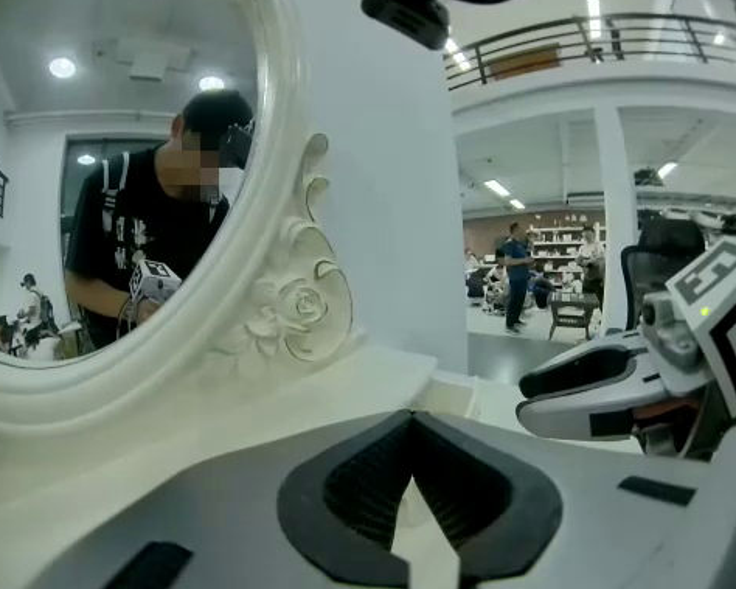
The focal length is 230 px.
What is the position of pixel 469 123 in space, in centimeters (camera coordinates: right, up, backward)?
(106.2, 192.2, -211.0)

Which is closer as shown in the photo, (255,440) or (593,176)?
(255,440)

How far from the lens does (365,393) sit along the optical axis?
0.781 feet

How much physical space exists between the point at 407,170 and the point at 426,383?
1.391ft

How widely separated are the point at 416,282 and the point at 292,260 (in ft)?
0.987

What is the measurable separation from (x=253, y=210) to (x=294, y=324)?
129mm

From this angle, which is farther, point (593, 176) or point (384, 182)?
point (593, 176)

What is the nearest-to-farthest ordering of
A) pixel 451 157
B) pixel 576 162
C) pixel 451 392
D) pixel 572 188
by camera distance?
pixel 451 392, pixel 451 157, pixel 576 162, pixel 572 188

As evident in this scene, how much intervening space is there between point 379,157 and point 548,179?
4.504 meters

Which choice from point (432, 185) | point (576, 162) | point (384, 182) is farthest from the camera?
point (576, 162)

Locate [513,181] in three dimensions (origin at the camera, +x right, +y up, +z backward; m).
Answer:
(2.489, 2.044, -3.404)

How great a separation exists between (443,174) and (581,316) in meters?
2.974

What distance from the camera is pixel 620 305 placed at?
136.1 cm

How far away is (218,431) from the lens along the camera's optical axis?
0.194 meters

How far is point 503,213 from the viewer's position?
390.6cm

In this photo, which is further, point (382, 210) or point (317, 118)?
point (382, 210)

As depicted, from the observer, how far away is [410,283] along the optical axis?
48.2 cm

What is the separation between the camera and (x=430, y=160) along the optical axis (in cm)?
54.9

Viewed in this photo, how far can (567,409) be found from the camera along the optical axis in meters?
0.100

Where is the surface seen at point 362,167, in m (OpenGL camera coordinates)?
(-0.013, 0.206, -0.356)

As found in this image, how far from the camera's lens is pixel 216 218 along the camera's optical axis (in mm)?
230

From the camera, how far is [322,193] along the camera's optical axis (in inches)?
11.65

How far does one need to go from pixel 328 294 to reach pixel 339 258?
5.4 cm
